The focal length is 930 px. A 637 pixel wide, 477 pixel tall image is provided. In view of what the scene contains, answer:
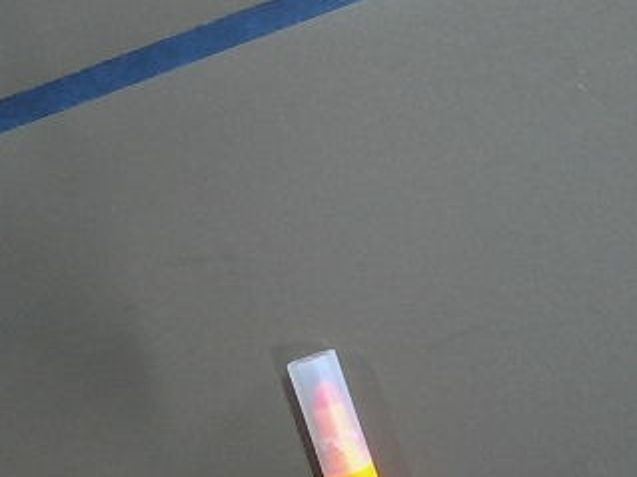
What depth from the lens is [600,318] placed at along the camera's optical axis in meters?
0.295

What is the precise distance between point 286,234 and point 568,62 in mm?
104

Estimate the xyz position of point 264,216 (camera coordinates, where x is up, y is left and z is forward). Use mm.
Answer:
(7, 17, 291)

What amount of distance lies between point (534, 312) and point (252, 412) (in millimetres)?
93

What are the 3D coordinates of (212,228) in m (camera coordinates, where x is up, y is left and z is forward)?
(0.003, 0.033, 0.290)

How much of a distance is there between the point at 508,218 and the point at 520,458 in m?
0.075

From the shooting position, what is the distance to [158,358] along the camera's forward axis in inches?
11.35

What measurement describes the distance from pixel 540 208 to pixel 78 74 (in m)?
0.151

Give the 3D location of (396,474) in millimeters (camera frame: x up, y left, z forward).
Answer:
(-73, -24, 291)

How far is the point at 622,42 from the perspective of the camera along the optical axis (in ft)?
0.973

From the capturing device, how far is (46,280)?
0.287 meters

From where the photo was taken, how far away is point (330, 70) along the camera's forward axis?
292mm

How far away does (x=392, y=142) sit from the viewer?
293mm

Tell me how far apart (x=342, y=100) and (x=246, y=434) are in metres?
0.109

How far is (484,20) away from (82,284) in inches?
5.94

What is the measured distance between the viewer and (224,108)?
291mm

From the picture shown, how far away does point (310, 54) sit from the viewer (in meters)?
0.292

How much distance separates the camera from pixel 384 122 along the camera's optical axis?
0.961ft
